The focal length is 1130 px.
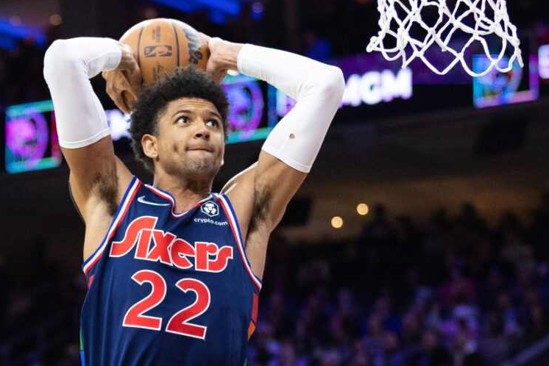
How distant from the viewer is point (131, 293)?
351cm

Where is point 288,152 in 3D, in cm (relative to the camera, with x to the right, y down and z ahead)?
(5, -10, 387)

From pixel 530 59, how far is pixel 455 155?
3.38m

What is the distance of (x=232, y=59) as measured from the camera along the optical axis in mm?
4154

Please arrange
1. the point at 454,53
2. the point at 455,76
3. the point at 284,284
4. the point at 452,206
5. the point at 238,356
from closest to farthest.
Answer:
the point at 238,356 < the point at 454,53 < the point at 455,76 < the point at 284,284 < the point at 452,206

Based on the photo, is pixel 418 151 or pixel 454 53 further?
pixel 418 151

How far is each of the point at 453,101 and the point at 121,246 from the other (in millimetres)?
9436

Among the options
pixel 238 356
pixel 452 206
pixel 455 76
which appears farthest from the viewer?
pixel 452 206

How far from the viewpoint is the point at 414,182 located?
1652 cm

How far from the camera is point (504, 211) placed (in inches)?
704

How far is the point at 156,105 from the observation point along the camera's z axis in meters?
3.85

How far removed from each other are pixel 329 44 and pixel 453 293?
3.40 metres

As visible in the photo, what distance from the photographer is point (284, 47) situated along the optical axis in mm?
14211

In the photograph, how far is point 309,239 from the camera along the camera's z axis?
751 inches

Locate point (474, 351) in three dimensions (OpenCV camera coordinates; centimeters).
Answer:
(202, 171, 1157)

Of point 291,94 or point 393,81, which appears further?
point 393,81

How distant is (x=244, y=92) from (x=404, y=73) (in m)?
1.82

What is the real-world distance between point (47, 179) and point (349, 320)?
5307 millimetres

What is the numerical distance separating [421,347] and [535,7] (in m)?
4.01

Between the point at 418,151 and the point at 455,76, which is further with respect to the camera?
the point at 418,151

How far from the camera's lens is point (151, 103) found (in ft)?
12.7

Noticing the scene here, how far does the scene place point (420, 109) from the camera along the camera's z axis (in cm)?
1278

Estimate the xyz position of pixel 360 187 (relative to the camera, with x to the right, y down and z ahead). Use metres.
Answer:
(1.25, 0.07, 16.60)
